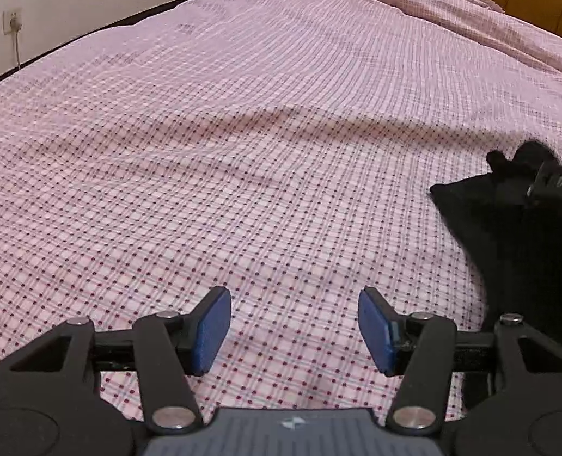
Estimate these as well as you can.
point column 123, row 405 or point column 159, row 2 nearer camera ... Point column 123, row 405
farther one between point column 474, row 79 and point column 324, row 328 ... Point column 474, row 79
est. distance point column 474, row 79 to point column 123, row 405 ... 60cm
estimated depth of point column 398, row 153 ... 35cm
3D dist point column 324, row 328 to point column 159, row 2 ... 223cm
